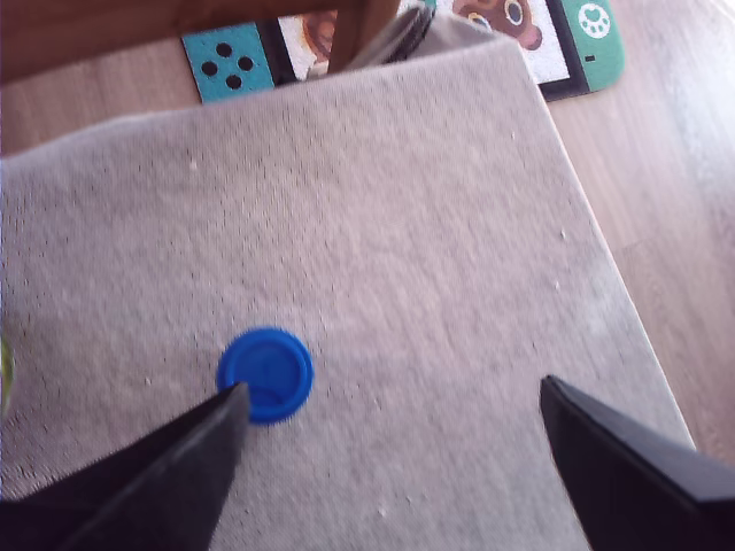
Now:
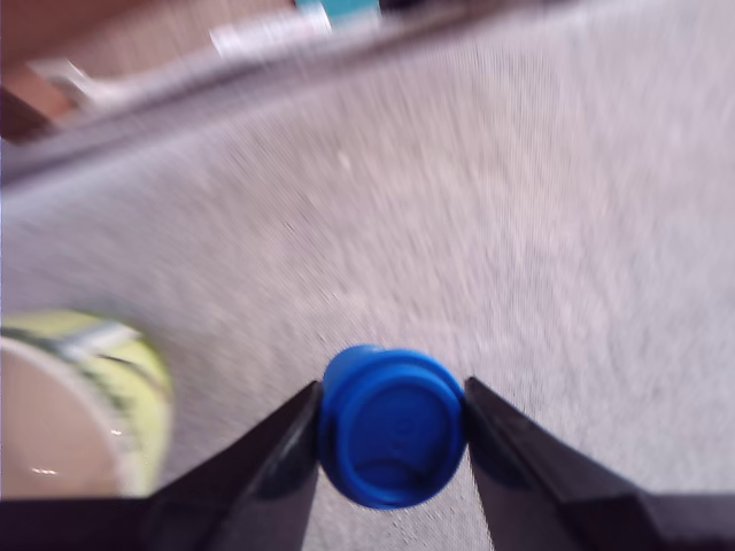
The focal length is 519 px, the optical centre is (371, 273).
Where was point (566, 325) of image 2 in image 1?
[404, 308]
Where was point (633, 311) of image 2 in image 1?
[462, 295]
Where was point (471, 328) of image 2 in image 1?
[317, 311]
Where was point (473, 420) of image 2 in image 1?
on the gripper
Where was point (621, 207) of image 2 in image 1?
[438, 208]
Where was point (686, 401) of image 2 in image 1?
[524, 378]
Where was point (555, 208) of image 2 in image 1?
[382, 208]
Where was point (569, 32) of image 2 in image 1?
[377, 78]
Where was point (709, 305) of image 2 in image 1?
[528, 290]
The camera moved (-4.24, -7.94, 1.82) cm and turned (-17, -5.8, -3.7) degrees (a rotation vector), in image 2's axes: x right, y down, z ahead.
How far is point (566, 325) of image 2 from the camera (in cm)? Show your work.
Same point in image 1: (404, 308)
Lens distortion: small
Without the rotation = (404, 308) rotated by (17, 5.8, 3.7) degrees = (462, 155)
Shift in y = 155 − 325 = -170 px
Pixels from centre = 155 − 273 = -118 px
Depth = (focal length × move down − pixels from centre × move ahead) / shift = (519 × (-7.94) − (-118) × 1.82) / (-170) = (-4120.86 − (-214.76)) / (-170) = -3906.1 / (-170) = 23.0 cm
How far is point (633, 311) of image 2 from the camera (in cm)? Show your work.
Same point in image 1: (462, 295)
Lens distortion: small
Without the rotation = (462, 295) rotated by (17, 5.8, 3.7) degrees = (525, 145)
Shift in y = 145 − 311 = -166 px
Pixels from centre = 145 − 273 = -128 px
Depth = (focal length × move down − pixels from centre × move ahead) / shift = (519 × (-7.94) − (-128) × 1.82) / (-166) = (-4120.86 − (-232.96)) / (-166) = -3887.9 / (-166) = 23.4 cm
